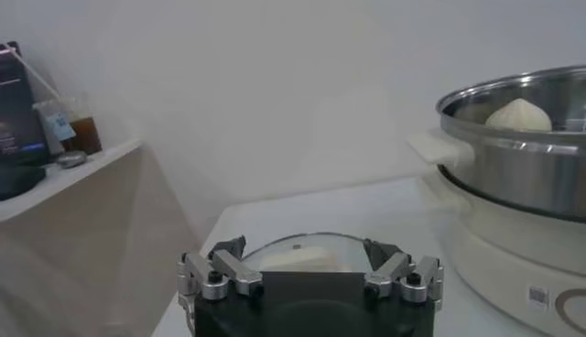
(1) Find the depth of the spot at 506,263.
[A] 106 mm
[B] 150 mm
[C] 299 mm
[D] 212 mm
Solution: [C] 299 mm
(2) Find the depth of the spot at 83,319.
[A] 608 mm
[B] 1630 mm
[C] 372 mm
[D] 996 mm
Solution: [D] 996 mm
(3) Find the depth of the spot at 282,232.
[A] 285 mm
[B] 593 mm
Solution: [B] 593 mm
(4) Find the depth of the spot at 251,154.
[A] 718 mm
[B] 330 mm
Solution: [A] 718 mm
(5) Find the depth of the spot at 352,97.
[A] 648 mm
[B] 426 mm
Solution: [A] 648 mm
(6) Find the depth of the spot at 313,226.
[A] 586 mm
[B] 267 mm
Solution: [A] 586 mm
